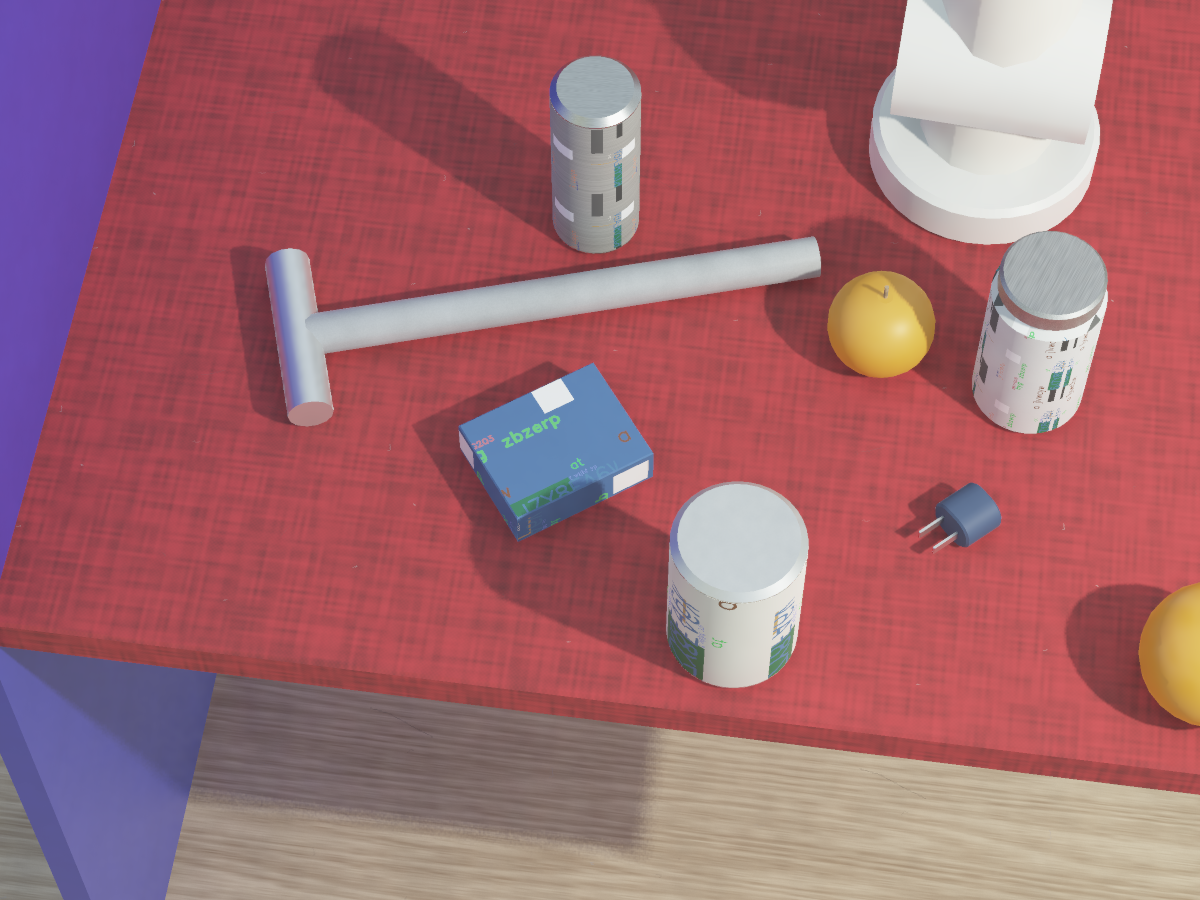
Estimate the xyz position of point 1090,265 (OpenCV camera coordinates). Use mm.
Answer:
(273, -103, 1587)

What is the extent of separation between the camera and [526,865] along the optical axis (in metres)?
2.203

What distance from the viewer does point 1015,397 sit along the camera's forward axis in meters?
1.641

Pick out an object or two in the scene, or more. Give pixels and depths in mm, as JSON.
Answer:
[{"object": "hammer", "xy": [495, 306], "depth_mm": 1695}, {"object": "plug", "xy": [965, 516], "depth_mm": 1620}]

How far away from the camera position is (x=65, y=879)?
1.916 meters

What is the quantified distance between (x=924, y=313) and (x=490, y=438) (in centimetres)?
26.3

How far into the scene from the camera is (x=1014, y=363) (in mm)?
1614

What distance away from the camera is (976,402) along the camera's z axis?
5.513 ft

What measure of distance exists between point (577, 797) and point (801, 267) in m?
0.659

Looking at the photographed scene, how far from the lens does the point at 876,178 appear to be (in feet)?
5.788

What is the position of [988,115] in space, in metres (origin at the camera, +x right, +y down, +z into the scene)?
(0.227, -0.195, 1.661)

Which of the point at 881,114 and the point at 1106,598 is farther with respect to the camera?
the point at 881,114

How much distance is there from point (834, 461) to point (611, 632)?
17.2cm

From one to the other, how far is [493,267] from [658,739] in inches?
24.87

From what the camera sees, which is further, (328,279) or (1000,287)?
(328,279)

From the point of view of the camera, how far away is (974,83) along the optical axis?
164.4cm

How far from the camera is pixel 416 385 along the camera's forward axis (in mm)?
1694
